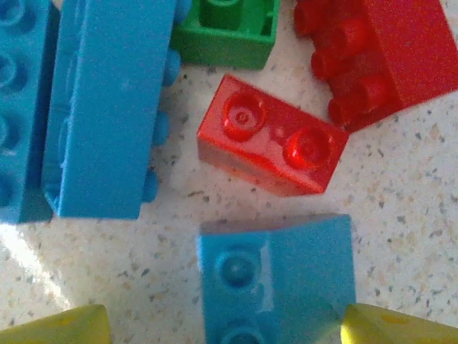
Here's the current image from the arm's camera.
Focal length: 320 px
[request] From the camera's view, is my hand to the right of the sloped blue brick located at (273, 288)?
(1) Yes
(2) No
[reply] 2
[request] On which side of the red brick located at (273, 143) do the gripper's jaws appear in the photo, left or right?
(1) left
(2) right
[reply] 1
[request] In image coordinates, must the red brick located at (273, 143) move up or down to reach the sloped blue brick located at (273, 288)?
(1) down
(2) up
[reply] 1
